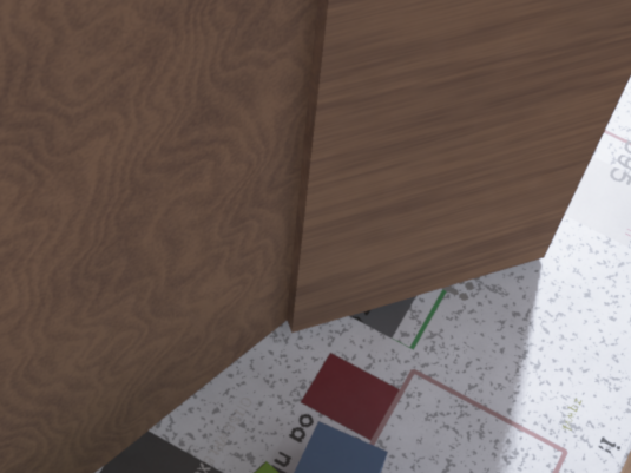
pixel <591, 24> depth from viewpoint: 0.49 m.
pixel <541, 243> depth value: 0.66 m.
range to pixel <576, 126>: 0.56 m.
d(pixel <541, 243>, pixel <242, 352>): 0.17 m.
more distant of pixel <58, 439> / pixel <242, 352>: Pixel <242, 352>.
pixel <598, 163> farther than pixel <362, 471> by: 0.13 m.
pixel <576, 126> to pixel <58, 439> dist: 0.26 m.
